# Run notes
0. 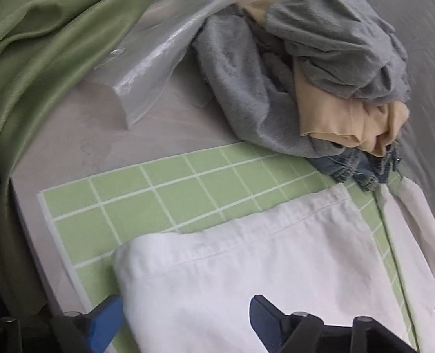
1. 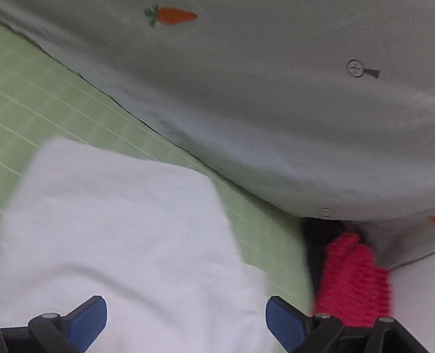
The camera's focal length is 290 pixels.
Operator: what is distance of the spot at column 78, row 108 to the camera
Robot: 36.4 centimeters
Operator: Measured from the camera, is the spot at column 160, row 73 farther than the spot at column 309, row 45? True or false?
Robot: true
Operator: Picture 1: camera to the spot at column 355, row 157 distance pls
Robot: 45.2 centimeters
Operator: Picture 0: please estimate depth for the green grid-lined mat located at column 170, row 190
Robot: 23.8 centimeters
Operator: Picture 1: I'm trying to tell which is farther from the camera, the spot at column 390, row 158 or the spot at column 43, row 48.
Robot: the spot at column 390, row 158
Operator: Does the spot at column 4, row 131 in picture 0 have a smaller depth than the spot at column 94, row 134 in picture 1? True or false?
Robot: true
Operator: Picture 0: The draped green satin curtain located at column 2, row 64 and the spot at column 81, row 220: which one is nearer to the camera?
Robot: the spot at column 81, row 220
